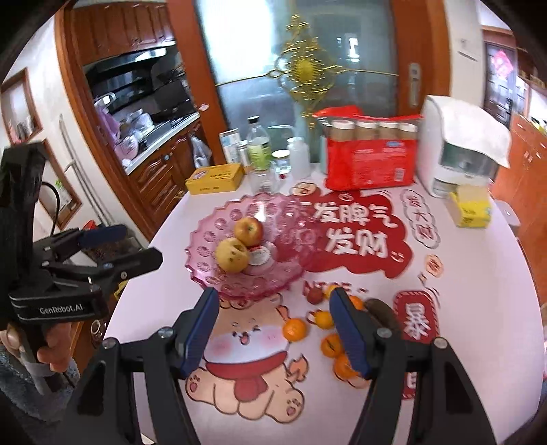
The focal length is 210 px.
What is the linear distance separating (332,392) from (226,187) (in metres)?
0.61

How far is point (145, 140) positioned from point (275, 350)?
1569 millimetres

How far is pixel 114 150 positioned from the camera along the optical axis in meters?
0.88

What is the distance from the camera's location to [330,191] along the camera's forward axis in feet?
1.87

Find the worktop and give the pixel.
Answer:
[479,308]

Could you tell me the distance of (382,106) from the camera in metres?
0.51

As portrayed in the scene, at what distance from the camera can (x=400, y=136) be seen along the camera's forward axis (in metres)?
0.44

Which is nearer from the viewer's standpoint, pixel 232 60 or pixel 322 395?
pixel 322 395

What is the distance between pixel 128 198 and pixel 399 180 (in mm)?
1373

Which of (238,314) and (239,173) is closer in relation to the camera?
(238,314)

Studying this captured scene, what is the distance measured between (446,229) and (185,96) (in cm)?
227.1

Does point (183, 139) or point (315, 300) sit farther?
point (183, 139)

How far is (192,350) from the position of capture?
0.07 m

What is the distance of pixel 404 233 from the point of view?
0.43 meters

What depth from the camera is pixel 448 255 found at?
358mm

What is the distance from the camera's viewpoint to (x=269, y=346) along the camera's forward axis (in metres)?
0.32

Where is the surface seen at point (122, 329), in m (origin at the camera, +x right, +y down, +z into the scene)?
(-0.365, 0.224, 0.366)

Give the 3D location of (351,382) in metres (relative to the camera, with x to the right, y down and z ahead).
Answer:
(0.121, 0.230, 0.252)
